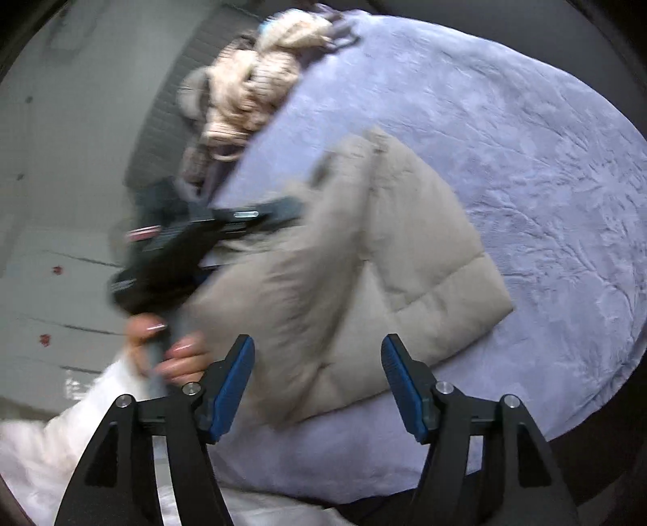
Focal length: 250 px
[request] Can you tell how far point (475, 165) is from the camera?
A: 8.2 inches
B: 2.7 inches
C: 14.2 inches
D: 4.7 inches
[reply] A: 8.2 inches
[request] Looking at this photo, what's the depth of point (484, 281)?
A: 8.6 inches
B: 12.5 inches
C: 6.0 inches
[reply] C: 6.0 inches
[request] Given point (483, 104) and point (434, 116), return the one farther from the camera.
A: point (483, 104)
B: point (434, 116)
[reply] B: point (434, 116)
